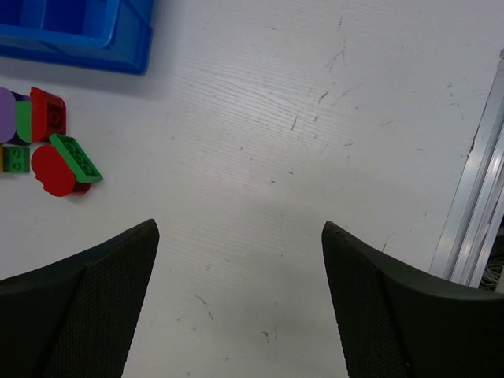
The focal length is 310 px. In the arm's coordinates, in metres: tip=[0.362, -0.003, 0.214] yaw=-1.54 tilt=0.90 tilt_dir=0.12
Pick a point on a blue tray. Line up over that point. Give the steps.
Blue tray: pixel (113, 29)
Spot straight below the gripper: (266, 209)
Error right in the image ≈ -0.135 m
Error up in the image ≈ 0.167 m
Image right, in the arm's axes = (cos(yaw), sin(yaw)) = (cos(-1.54), sin(-1.54)) = (0.031, -1.000)
Image up, in the arm's axes = (-sin(yaw), cos(yaw)) = (1.000, 0.031)
Move = error right × image right + error up × image up = -0.135 × (0.031, -1.000) + 0.167 × (1.000, 0.031) = (0.163, 0.140) m
Goal = tip + move = (0.362, -0.003) + (0.163, 0.140) = (0.525, 0.137) m
Distance to move = √(0.163² + 0.140²) = 0.215 m
Already lined up (within 0.02 m)? 0.215 ≥ 0.02, so no
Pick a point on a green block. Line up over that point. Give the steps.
Green block: pixel (67, 146)
Spot straight below the gripper: (266, 209)
Error right in the image ≈ -0.229 m
Error up in the image ≈ 0.072 m
Image right, in the arm's axes = (cos(yaw), sin(yaw)) = (cos(-1.54), sin(-1.54)) = (0.031, -1.000)
Image up, in the arm's axes = (-sin(yaw), cos(yaw)) = (1.000, 0.031)
Move = error right × image right + error up × image up = -0.229 × (0.031, -1.000) + 0.072 × (1.000, 0.031) = (0.065, 0.231) m
Goal = tip + move = (0.362, -0.003) + (0.065, 0.231) = (0.427, 0.228) m
Distance to move = √(0.065² + 0.231²) = 0.240 m
Already lined up (within 0.02 m)? 0.240 ≥ 0.02, so no
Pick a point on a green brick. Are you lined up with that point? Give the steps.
Green brick: pixel (24, 106)
Spot straight below the gripper: (266, 209)
Error right in the image ≈ -0.274 m
Error up in the image ≈ 0.115 m
Image right, in the arm's axes = (cos(yaw), sin(yaw)) = (cos(-1.54), sin(-1.54)) = (0.031, -1.000)
Image up, in the arm's axes = (-sin(yaw), cos(yaw)) = (1.000, 0.031)
Move = error right × image right + error up × image up = -0.274 × (0.031, -1.000) + 0.115 × (1.000, 0.031) = (0.107, 0.278) m
Goal = tip + move = (0.362, -0.003) + (0.107, 0.278) = (0.469, 0.275) m
Distance to move = √(0.107² + 0.278²) = 0.298 m
Lined up (within 0.02 m)? 0.298 ≥ 0.02, so no
